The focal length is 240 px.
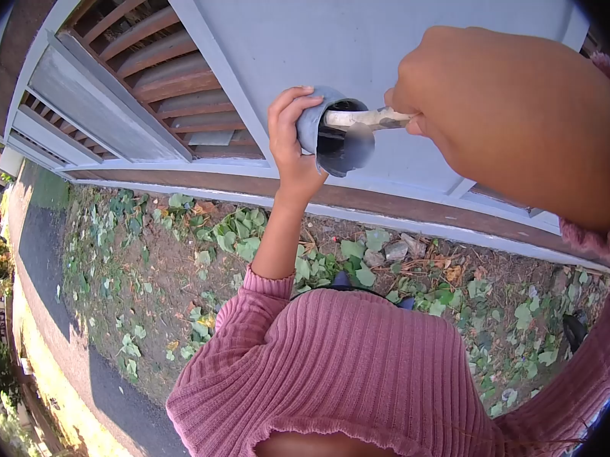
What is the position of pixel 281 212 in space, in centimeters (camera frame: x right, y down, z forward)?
(-2.9, -2.0, 28.9)

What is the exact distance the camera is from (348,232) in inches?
50.13

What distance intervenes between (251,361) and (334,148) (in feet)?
0.72

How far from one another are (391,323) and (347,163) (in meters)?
0.17

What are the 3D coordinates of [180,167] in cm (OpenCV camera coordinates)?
(-57.0, -28.5, 94.4)

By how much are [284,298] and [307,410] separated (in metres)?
0.22

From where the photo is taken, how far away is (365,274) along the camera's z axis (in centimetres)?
123.7

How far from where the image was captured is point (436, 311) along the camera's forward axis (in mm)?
1151

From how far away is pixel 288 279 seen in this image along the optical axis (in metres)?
0.34

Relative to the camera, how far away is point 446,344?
0.640ft

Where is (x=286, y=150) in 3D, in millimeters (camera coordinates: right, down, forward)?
(-17, -74, 214)

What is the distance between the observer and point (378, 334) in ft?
0.70

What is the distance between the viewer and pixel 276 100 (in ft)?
0.64

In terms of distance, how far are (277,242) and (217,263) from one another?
1.22m

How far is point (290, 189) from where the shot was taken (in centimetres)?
26.4

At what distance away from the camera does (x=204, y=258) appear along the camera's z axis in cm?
140.8

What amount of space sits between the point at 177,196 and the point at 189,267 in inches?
18.98

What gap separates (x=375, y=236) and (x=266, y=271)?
3.402 ft
